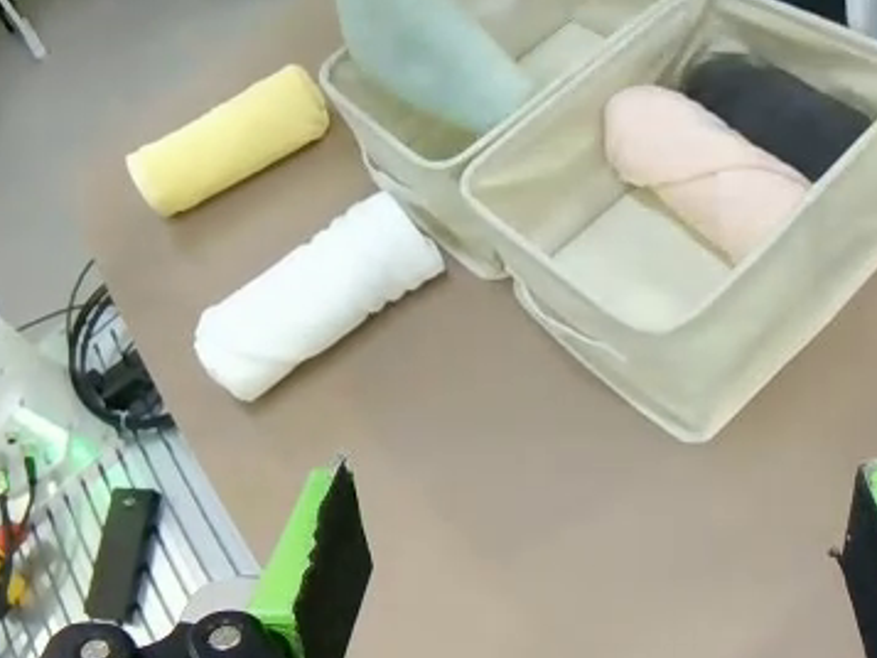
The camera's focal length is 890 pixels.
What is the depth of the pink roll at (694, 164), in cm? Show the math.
Actual span ≈ 7.3 cm
Opposite edges: (666, 202), (724, 126)
Apparent span = √((724 - 666)² + (202 - 126)²) = 96 px
Depth = focal length · actual span / apparent span = 890 · 7.3 / 96 = 67.7 cm
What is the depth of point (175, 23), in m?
3.020
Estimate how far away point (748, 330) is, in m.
0.559
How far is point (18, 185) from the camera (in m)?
2.674
